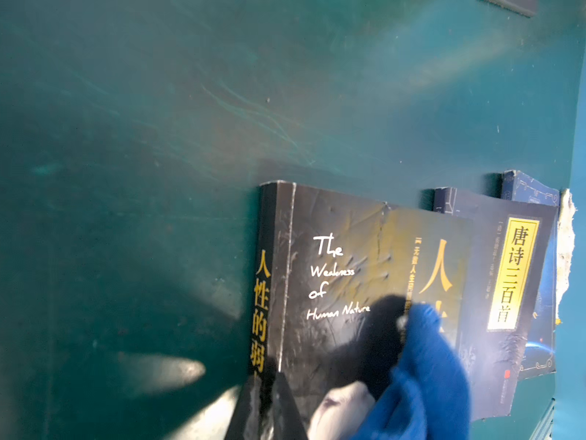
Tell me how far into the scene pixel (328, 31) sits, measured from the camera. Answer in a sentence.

The z-distance from the camera to pixel (328, 31) is 112 millimetres.

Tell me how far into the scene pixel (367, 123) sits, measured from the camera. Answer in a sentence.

The z-distance from the camera to pixel (367, 123) is 132 millimetres.

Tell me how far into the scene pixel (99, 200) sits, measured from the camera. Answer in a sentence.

The z-distance from the camera to pixel (99, 200) is 65 millimetres.

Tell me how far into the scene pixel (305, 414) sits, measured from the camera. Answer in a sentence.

The z-distance from the camera to pixel (305, 414) is 102 millimetres.

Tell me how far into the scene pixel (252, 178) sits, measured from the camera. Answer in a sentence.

The z-distance from the camera to pixel (252, 178) is 94 millimetres.

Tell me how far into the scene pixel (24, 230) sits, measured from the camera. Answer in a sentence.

The z-distance from the camera to pixel (24, 230) is 55 millimetres.

